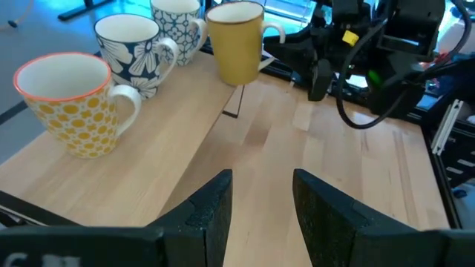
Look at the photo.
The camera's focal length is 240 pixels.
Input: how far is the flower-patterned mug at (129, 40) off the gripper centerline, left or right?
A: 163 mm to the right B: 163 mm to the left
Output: B: 163 mm to the left
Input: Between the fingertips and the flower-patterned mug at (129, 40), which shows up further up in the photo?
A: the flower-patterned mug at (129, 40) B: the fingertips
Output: A: the flower-patterned mug at (129, 40)
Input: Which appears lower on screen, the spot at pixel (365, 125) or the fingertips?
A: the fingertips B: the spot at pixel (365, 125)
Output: A: the fingertips
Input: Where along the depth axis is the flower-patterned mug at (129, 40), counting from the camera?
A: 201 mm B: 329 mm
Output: B: 329 mm
